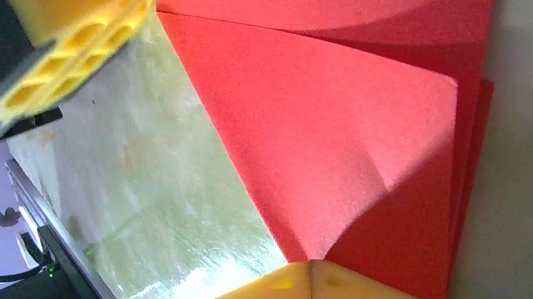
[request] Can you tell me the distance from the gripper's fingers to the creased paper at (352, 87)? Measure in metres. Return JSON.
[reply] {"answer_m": 0.050}
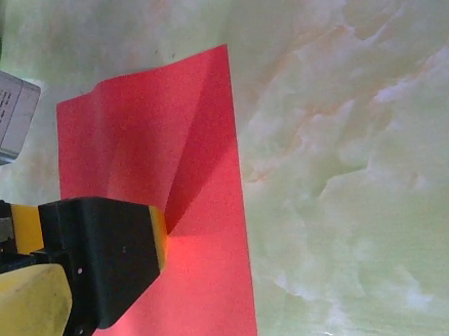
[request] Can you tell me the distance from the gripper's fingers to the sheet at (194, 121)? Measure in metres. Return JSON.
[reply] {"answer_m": 0.145}
